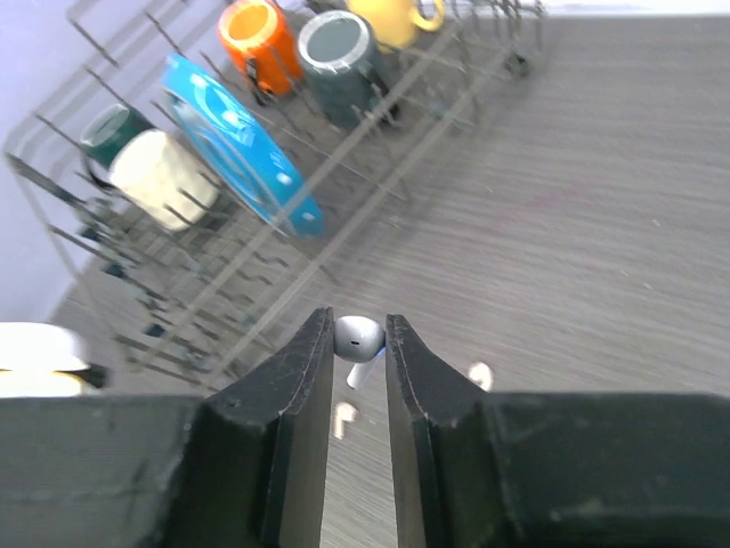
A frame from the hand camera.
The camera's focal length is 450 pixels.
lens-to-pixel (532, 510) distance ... 2.9 cm
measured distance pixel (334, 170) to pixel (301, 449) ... 50.2 cm
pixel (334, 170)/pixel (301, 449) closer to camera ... pixel (301, 449)
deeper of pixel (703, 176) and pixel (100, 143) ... pixel (100, 143)
